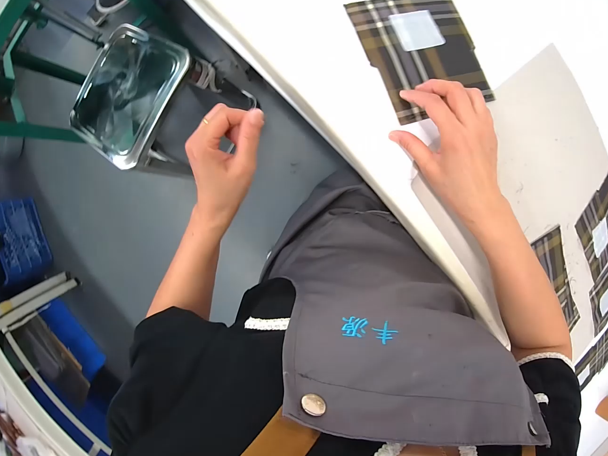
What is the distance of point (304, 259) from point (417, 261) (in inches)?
5.62

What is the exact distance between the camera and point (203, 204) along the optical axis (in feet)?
0.965

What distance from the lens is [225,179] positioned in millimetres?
270

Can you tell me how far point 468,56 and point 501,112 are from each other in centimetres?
8.3

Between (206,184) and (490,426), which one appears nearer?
(490,426)

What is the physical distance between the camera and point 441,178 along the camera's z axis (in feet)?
0.789

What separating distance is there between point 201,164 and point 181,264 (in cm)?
11.7

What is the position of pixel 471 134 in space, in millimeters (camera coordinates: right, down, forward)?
(143, -81, 211)

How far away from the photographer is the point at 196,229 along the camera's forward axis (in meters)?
0.301

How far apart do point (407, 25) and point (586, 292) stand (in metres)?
0.522

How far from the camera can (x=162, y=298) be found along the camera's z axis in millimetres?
318

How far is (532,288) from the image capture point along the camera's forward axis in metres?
0.223

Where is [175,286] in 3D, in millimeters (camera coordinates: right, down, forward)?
(-151, 68, 311)

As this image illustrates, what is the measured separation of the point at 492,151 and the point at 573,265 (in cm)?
29.4

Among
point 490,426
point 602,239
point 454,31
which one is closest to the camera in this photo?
point 490,426

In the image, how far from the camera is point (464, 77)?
27.5 centimetres

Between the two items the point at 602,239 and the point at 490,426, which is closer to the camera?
the point at 490,426

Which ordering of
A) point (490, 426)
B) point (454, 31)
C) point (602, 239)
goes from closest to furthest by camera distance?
point (490, 426)
point (454, 31)
point (602, 239)

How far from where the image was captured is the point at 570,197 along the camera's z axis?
0.958 ft

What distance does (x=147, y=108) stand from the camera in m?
0.509

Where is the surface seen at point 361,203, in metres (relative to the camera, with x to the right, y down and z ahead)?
(0.097, -0.041, 0.486)

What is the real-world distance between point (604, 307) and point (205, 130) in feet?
2.384
